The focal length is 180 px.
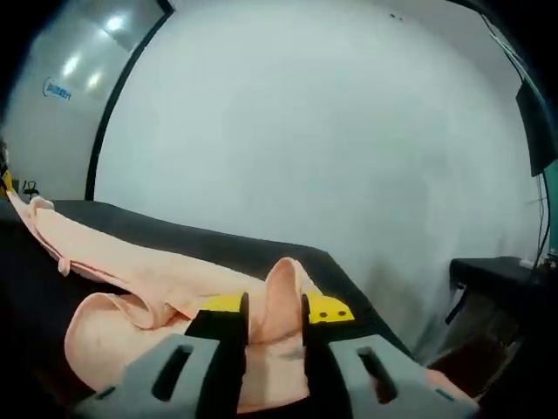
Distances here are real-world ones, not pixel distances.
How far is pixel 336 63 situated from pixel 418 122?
42.3 centimetres

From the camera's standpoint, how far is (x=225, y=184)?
597 millimetres

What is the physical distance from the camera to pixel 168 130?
1.981 feet

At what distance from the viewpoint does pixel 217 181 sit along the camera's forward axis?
1.963 feet

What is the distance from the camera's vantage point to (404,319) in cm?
56.0

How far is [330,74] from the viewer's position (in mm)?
559

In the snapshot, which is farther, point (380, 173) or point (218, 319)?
point (380, 173)

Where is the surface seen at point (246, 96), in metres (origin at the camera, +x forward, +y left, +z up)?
(0.583, 0.119, 0.417)

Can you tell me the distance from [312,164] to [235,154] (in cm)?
25.8

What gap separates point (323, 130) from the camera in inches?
22.47

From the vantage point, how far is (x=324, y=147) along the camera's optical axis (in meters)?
0.572

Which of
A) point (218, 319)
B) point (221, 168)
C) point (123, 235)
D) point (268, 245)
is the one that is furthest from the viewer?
point (221, 168)

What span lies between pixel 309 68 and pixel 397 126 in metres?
0.410

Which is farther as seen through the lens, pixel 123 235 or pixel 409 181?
pixel 409 181

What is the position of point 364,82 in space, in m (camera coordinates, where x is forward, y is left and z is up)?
(0.550, -0.348, 0.509)

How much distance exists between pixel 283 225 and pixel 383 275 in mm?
414

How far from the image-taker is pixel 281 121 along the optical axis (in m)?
0.579
